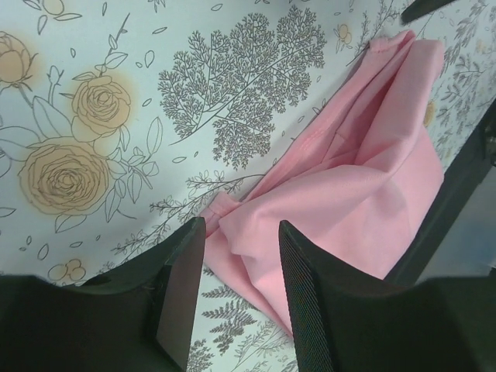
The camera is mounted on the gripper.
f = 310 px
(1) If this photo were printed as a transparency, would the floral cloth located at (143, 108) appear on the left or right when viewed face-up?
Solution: Left.
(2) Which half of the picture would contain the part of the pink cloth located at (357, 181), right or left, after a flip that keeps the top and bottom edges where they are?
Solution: Left.
